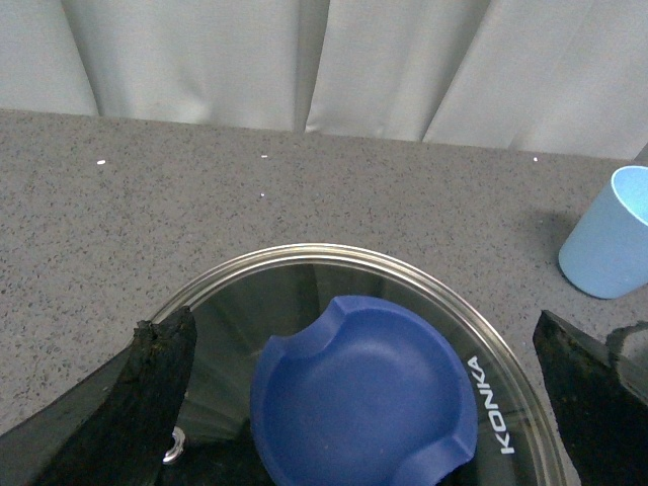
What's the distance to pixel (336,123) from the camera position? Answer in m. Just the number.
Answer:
0.395
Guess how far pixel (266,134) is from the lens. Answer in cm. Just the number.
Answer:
39.2
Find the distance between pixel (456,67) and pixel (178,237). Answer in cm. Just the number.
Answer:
28.7
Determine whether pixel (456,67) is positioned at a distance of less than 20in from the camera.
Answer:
yes
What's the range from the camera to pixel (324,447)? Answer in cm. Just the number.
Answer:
9.8
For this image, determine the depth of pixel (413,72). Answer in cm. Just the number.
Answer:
36.8
